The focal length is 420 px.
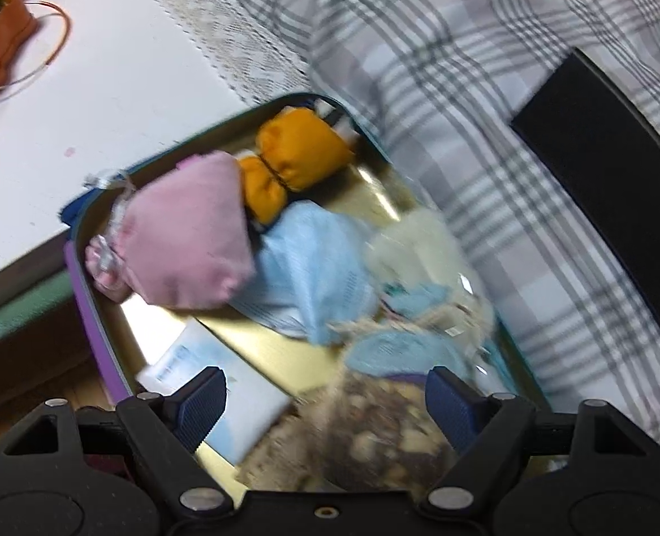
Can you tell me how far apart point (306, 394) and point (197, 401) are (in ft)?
0.416

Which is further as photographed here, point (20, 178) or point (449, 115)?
point (20, 178)

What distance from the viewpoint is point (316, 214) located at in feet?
0.740

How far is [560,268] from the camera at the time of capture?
210 millimetres

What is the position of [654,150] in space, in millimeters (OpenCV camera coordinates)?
(165, -61, 162)

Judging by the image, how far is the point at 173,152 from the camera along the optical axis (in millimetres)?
251

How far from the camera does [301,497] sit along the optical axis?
6.1 cm

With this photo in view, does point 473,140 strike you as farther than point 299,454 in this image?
Yes

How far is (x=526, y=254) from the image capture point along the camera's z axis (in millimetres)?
219

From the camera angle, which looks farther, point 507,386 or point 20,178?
point 20,178

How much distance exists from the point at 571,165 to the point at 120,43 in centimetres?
41.4

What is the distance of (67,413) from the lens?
0.081 m

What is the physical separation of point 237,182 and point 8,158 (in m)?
0.266

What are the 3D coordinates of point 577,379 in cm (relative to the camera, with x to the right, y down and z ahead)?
(14.2, 6.3, 20.6)

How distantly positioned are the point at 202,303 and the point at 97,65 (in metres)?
0.300

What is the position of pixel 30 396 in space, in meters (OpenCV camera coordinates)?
(-0.438, 0.185, 0.484)

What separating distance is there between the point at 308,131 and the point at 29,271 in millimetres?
260

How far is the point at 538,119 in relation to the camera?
0.205m

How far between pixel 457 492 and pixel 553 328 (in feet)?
0.608

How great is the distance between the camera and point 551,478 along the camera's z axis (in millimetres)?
59

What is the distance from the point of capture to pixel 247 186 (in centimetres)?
23.4

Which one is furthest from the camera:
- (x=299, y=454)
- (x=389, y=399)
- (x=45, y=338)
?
(x=45, y=338)

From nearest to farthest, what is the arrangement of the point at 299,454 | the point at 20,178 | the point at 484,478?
the point at 484,478, the point at 299,454, the point at 20,178
